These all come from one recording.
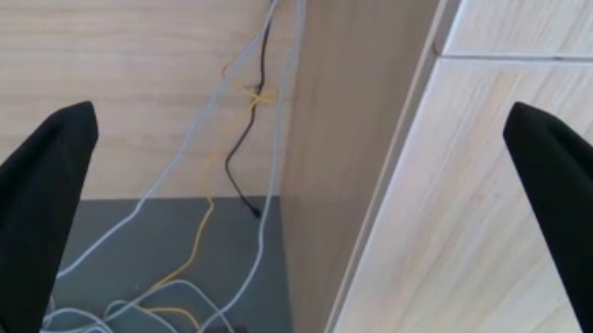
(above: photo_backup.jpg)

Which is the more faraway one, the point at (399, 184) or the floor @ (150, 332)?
the floor @ (150, 332)
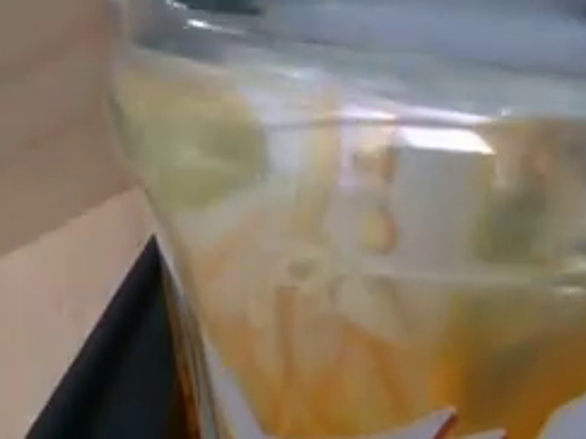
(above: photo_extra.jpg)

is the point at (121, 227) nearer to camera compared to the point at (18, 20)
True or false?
false
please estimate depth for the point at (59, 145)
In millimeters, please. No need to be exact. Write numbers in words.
one thousand two hundred fifty-six millimetres
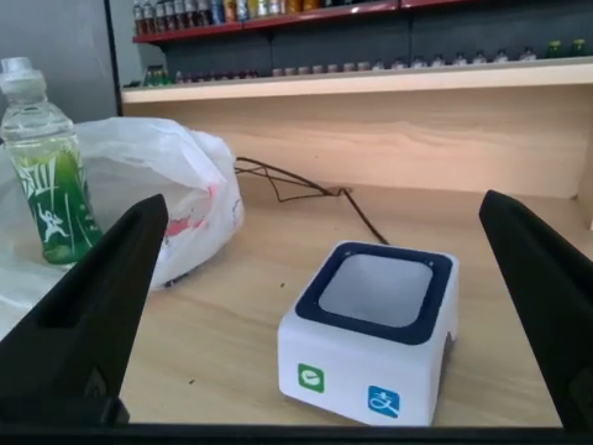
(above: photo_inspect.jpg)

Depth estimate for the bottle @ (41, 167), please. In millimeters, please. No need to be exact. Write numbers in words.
four hundred twenty-nine millimetres
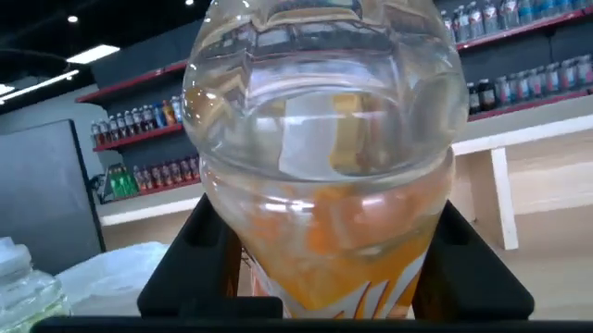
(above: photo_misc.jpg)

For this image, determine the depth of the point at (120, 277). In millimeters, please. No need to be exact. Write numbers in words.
four hundred thirty-eight millimetres
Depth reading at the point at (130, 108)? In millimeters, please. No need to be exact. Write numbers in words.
two thousand three hundred twenty-four millimetres
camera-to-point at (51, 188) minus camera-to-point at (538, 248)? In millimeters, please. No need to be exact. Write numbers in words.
one hundred fifty-nine millimetres
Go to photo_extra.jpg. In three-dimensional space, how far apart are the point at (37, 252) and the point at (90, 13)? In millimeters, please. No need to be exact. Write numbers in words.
four hundred thirty-three millimetres
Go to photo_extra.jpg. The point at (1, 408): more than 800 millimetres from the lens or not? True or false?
true
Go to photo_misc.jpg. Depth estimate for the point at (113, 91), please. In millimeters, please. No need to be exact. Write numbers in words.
two thousand one hundred eighty-three millimetres
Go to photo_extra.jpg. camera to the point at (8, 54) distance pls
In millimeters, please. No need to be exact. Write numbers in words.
one thousand one hundred forty-one millimetres
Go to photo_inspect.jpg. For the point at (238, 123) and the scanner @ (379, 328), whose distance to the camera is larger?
the point at (238, 123)
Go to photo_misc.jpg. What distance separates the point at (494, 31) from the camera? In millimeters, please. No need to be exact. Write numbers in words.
one thousand seven hundred thirty millimetres
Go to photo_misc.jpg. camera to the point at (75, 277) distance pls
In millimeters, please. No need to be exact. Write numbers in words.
four hundred nine millimetres
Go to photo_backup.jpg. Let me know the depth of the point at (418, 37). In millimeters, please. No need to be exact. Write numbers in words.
four hundred thirty-two millimetres
